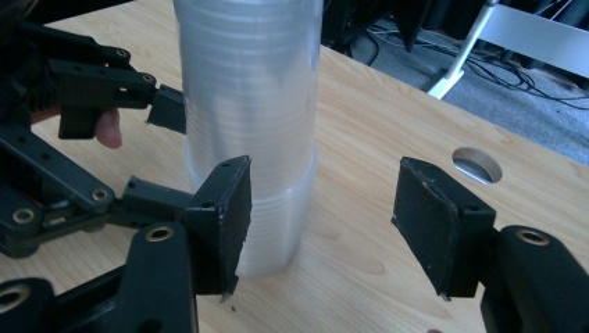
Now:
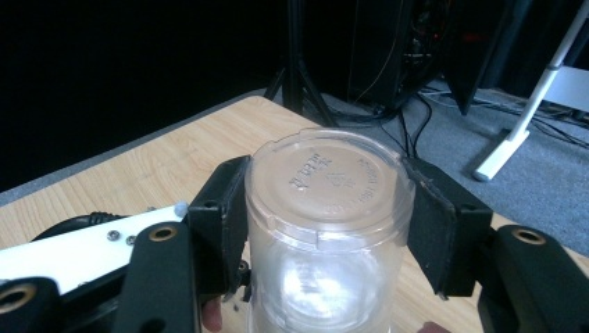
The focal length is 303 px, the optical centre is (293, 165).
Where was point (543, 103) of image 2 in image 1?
[478, 43]
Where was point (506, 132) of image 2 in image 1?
[444, 71]
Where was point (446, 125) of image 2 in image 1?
[392, 63]
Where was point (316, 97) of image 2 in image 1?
hidden
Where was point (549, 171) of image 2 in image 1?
[477, 107]
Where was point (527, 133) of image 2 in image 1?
[461, 73]
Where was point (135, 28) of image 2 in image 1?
out of view
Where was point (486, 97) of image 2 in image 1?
[429, 38]
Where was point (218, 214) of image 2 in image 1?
on the gripper
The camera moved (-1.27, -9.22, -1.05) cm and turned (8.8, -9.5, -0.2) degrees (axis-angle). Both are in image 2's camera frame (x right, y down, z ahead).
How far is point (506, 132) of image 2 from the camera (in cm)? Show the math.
Match in image 1: (444, 71)
Lens distortion: small
Without the rotation = (444, 71) rotated by (-8.8, 9.5, 0.2) degrees = (506, 114)
Disparity in y = 114 − 132 = -18 px
Pixels from centre = 114 − 165 = -51 px
Depth = (focal length × move down − pixels from centre × move ahead) ÷ disparity = (303 × (-9.22) − (-51) × (-1.05)) ÷ (-18) = (-2793.66 − 53.55) ÷ (-18) = -2847.21 ÷ (-18) = 158.2 cm
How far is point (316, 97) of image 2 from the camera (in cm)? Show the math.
Match in image 1: hidden, so can't triangulate
Depth by eye ≈ 151.7 cm
